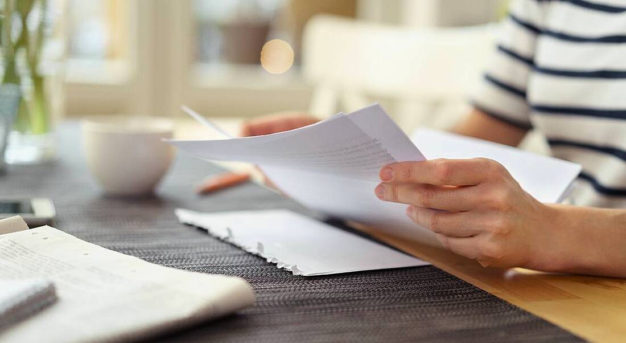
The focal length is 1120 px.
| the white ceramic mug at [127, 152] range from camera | 122 centimeters |
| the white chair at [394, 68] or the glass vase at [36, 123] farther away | the white chair |
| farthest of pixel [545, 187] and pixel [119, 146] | pixel [119, 146] |
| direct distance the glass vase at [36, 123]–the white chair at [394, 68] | 124 centimeters |
